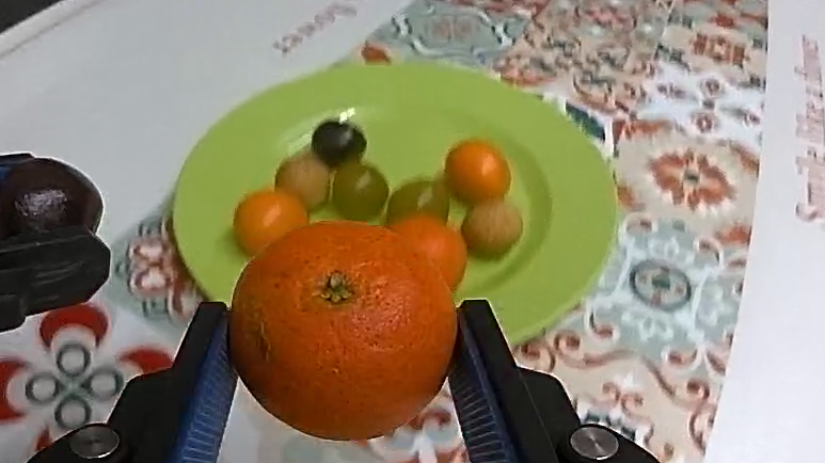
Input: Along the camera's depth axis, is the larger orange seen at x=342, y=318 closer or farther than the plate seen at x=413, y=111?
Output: Closer.
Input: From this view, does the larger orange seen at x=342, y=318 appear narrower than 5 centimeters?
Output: Yes.
